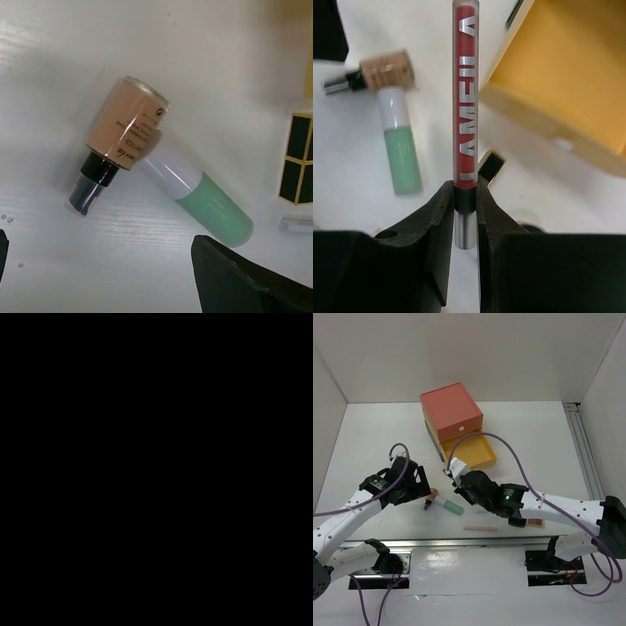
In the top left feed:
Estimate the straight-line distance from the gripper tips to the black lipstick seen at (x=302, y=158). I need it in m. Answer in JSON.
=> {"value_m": 0.209}
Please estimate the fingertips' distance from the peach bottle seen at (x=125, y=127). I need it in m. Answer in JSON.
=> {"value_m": 0.093}
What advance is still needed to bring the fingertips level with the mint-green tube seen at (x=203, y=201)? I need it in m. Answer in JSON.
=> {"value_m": 0.082}
